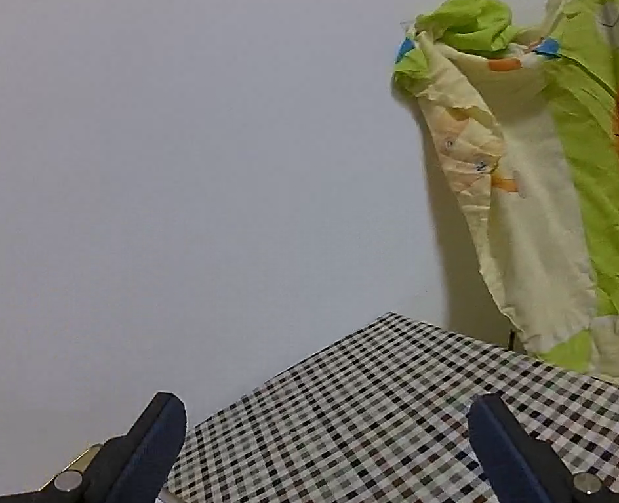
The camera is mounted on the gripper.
Operator: What's the range from the camera to pixel column 543, row 139?
Robot: The depth is 41 centimeters.
Operator: If you measured straight from pixel column 490, row 232 to pixel column 371, row 94 with a ruler, what would you get?
Robot: Estimated: 20 centimeters.
Operator: What's the depth to pixel column 199, row 84?
Robot: Around 35 centimeters.
Operator: Along the viewing direction, how far away is pixel column 245, row 209?
Robot: Roughly 38 centimeters.
Operator: Camera-wise, pixel column 393, row 296 or pixel column 490, row 232, which is closer?
Robot: The nearer one is pixel column 490, row 232.
Operator: Camera distance of pixel column 371, row 94?
Robot: It's 42 centimeters away.
Operator: How far is it from pixel column 134, row 256 over to pixel column 393, row 296?
Robot: roughly 28 centimeters
Operator: Estimate how far from the lens pixel column 134, row 256 is.
Robot: The depth is 34 centimeters.
